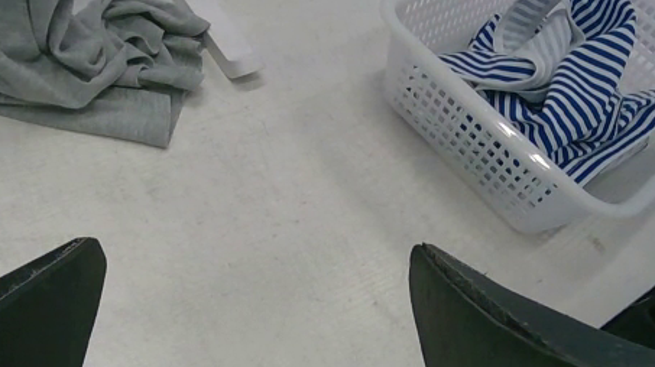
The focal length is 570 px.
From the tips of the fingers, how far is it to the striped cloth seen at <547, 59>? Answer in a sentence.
That's about 438 millimeters.

